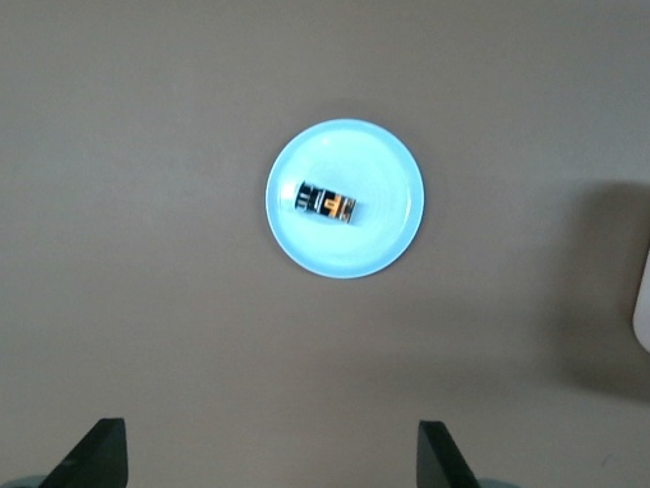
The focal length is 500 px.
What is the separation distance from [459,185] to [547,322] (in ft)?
0.649

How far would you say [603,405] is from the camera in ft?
1.999

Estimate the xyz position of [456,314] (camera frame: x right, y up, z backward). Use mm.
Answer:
(160, -87, -608)

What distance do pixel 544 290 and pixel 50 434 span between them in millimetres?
650

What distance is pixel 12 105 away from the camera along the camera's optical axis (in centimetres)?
60.6

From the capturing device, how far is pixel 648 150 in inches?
23.73

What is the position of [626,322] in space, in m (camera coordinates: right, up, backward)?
(0.363, -0.095, -0.607)

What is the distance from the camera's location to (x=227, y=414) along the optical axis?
61.2 cm

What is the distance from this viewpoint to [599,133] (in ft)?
1.977

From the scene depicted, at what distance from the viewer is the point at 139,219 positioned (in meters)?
0.608

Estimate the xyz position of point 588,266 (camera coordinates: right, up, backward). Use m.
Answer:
(0.316, -0.027, -0.606)

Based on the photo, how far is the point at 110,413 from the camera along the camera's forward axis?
0.613 m

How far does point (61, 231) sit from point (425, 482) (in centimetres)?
59.7

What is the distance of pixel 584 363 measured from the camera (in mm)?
608

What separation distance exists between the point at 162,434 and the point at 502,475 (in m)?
0.430

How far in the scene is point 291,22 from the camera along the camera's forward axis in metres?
0.602

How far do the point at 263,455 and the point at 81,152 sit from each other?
444mm

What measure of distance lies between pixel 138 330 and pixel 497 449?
472 mm
